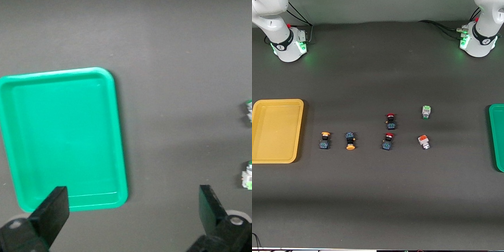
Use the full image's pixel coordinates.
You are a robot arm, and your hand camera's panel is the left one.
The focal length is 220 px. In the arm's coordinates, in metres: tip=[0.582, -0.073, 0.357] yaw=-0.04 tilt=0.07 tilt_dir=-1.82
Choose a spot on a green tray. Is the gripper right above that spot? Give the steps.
Green tray: pixel (59, 136)
Where the gripper would land: (146, 118)
Error right in the picture ~ -0.207 m
Error up in the picture ~ -0.038 m
Picture right, in the arm's axes = (cos(yaw), sin(yaw)) = (cos(-0.04), sin(-0.04)) = (0.999, -0.040)
Picture up, in the arm's axes = (-sin(yaw), cos(yaw)) = (0.040, 0.999)
Move = error right * picture right + error up * picture up = -0.207 * (0.999, -0.040) + (-0.038) * (0.040, 0.999) = (-0.208, -0.030) m
New position = tip + move = (0.582, -0.073) + (-0.208, -0.030) = (0.374, -0.103) m
Distance to move = sqrt((-0.208)**2 + (-0.030)**2) = 0.210 m
Lined up (within 0.02 m)? 0.210 >= 0.02, so no
